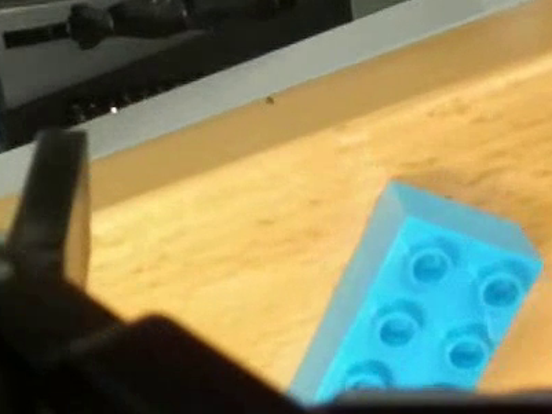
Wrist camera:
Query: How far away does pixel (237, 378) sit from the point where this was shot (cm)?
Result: Measured from the camera, pixel (237, 378) is 9.1 centimeters away.
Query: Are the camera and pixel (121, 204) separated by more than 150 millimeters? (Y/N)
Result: Y
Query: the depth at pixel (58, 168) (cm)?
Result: Seen from the camera, pixel (58, 168) lies at a depth of 14.1 centimeters.
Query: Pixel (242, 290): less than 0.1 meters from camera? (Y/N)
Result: N
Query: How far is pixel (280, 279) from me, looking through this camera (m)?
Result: The range from the camera to pixel (280, 279) is 0.224 meters.
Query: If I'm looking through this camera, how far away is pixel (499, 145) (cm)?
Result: Along the camera's viewing axis, pixel (499, 145) is 21.4 centimeters out.
